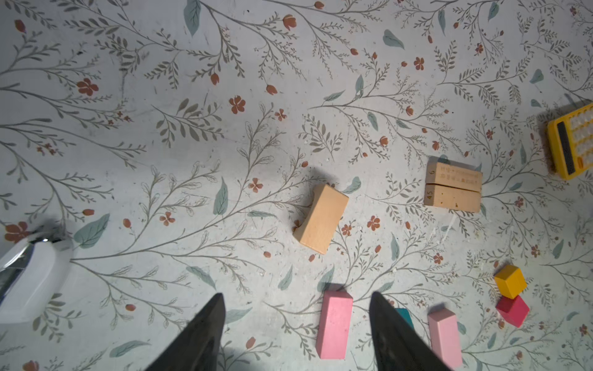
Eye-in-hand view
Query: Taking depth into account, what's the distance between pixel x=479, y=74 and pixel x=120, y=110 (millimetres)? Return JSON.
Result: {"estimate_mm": 439}
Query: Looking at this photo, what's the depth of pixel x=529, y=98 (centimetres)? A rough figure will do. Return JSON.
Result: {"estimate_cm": 31}
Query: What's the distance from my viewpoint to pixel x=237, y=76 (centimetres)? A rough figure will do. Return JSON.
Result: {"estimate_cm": 22}
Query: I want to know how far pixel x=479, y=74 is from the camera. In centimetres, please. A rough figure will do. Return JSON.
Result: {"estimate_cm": 29}
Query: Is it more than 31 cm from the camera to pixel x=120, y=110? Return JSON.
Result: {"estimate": false}
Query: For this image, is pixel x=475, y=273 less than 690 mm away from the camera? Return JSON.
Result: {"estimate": true}
